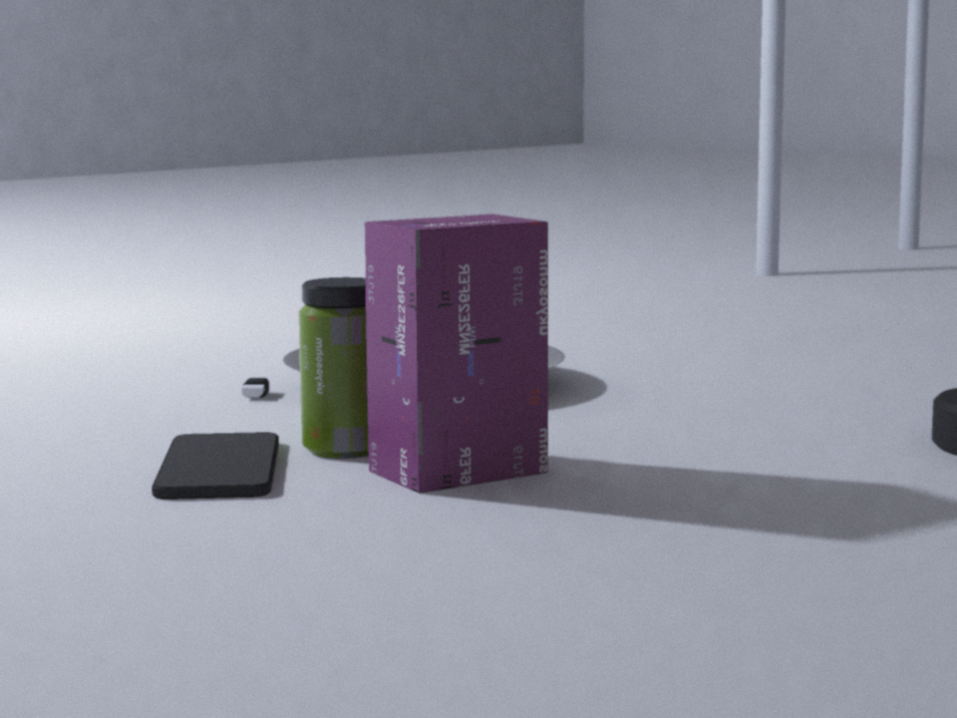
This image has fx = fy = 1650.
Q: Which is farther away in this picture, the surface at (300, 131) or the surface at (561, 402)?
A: surface at (300, 131)
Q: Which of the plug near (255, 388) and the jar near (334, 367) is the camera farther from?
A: plug
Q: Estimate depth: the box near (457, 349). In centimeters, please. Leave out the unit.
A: 103.9
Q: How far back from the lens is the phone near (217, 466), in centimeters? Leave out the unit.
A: 108.0
